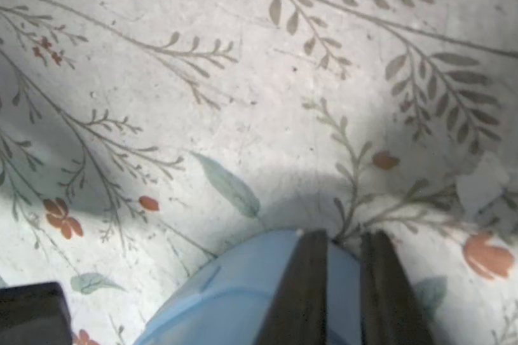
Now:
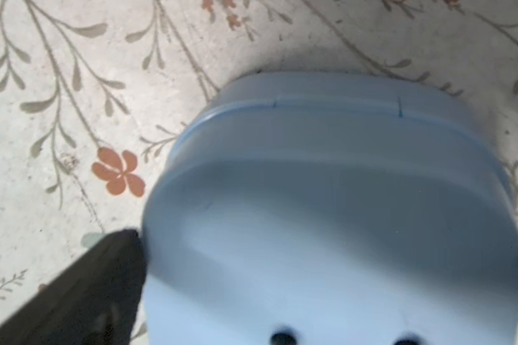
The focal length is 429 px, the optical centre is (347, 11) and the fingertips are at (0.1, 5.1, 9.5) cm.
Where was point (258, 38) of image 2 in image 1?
[76, 65]
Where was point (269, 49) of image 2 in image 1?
[87, 71]
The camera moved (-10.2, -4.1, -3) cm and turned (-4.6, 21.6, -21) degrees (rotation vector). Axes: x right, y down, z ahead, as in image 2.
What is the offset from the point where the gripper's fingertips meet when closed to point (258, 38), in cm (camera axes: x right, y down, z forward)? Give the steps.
In image 1: (76, 65)
Lens distortion: small
With the camera's turn undone = (76, 65) rotated by (4.6, -21.6, 21) degrees = (-234, -137)
Parallax in x = -234 − 258 = -492 px
Pixels from centre = -234 − 347 = -581 px
Depth = (focal length × move right − pixels from centre × move ahead) / parallax = (429 × (-10.2) − (-581) × (-3)) / (-492) = (-4375.8 − 1743) / (-492) = -6118.8 / (-492) = 12.4 cm
Right of the camera = (x − centre x) × depth / focal length = (258 − 347) × 12.4 / 429 = -2.6 cm
Down from the camera = (y − centre y) × depth / focal length = (38 − 11) × 12.4 / 429 = 0.8 cm
Offset = (right, down, depth) − fingertips = (-2.6, 0.8, 12.4) − (0.1, 5.1, 9.5) = (-2.7, -4.3, 2.9) cm
Between the fingers? no
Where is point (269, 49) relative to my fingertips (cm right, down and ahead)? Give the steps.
In image 1: (87, 71)
Lens distortion: small
With the camera's turn undone = (87, 71) rotated by (4.6, -21.6, 21) degrees = (-215, -121)
Parallax in x = -215 − 269 = -484 px
Pixels from centre = -215 − 347 = -562 px
Depth = (focal length × move right − pixels from centre × move ahead) / parallax = (429 × (-10.2) − (-562) × (-3)) / (-484) = (-4375.8 − 1686) / (-484) = -6061.8 / (-484) = 12.5 cm
Right of the camera = (x − centre x) × depth / focal length = (269 − 347) × 12.5 / 429 = -2.3 cm
Down from the camera = (y − centre y) × depth / focal length = (49 − 11) × 12.5 / 429 = 1.1 cm
Offset = (right, down, depth) − fingertips = (-2.3, 1.1, 12.5) − (0.1, 5.1, 9.5) = (-2.4, -4.0, 3.0) cm
Between the fingers? no
